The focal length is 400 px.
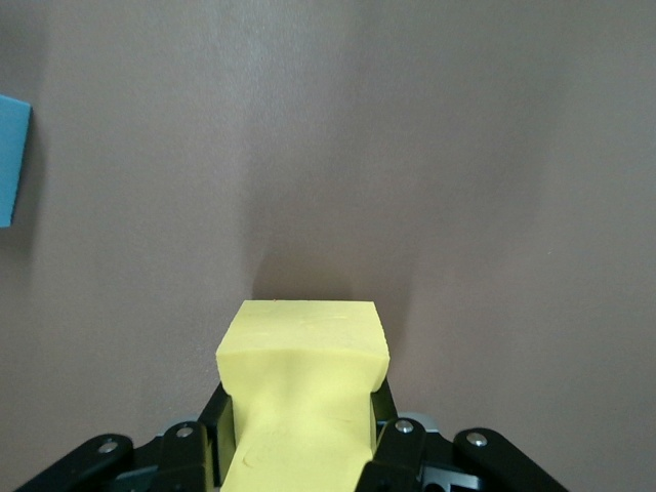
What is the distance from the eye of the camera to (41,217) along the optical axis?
192 mm

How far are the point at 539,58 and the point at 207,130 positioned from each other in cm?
16.3

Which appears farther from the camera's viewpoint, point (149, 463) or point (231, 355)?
point (231, 355)

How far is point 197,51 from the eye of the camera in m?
0.184

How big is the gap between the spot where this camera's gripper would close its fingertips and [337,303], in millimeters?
43

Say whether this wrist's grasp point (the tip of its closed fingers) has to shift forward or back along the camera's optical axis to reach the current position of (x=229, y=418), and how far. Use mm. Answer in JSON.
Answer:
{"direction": "back", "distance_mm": 30}

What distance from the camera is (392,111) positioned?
0.625ft

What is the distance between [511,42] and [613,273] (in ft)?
0.420

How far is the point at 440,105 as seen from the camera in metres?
0.191

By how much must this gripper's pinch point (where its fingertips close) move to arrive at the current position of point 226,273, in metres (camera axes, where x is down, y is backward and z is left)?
(-0.047, -0.035, 0.041)

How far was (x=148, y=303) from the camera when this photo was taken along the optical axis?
198 millimetres

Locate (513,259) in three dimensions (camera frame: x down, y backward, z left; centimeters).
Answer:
(0.6, -20.2, -9.4)

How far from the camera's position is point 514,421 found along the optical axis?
214mm

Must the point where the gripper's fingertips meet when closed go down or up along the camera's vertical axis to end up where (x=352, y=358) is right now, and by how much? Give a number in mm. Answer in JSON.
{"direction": "up", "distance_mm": 21}

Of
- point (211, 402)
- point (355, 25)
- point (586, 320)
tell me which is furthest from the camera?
point (586, 320)

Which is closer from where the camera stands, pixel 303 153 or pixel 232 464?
pixel 232 464

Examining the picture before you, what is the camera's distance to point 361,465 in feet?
0.460

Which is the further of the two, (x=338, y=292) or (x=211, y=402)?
(x=338, y=292)

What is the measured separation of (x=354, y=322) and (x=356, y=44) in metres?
0.129

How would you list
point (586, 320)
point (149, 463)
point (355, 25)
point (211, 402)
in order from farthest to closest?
1. point (586, 320)
2. point (355, 25)
3. point (211, 402)
4. point (149, 463)

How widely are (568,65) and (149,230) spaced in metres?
0.219

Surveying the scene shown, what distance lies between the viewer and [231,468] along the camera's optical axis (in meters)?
0.138

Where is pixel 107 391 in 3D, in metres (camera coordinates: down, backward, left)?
(0.073, -0.201, 0.114)

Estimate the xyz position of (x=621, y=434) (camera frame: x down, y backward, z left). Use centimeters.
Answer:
(10.3, -21.7, -16.1)

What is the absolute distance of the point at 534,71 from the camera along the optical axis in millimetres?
190

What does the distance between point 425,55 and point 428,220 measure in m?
0.079

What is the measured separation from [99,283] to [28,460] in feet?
0.330
